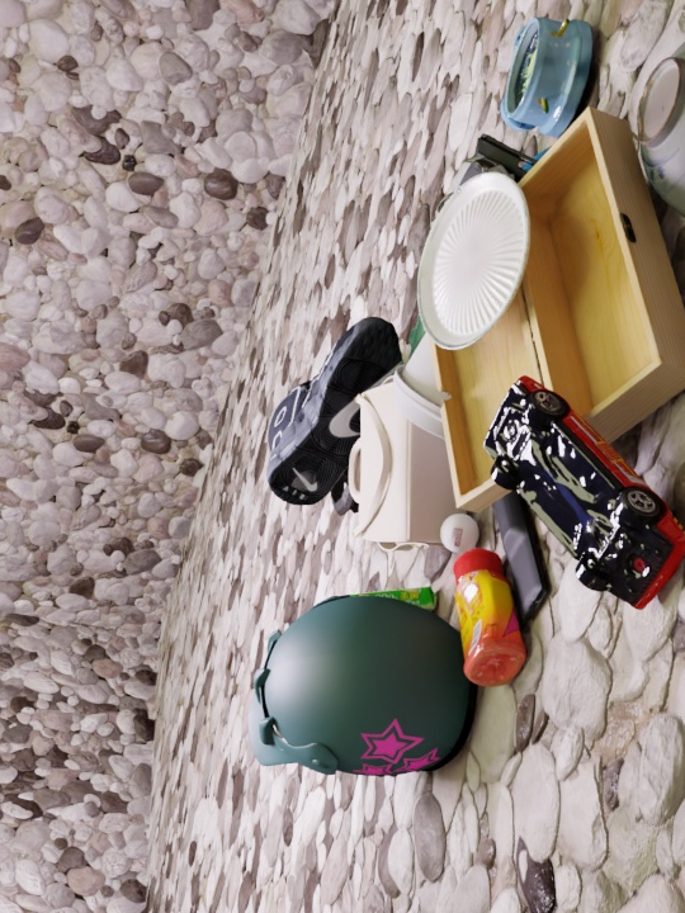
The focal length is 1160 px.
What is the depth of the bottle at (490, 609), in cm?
108.1
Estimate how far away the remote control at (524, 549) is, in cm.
107.3
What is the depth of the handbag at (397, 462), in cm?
130.5
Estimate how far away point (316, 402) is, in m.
1.385
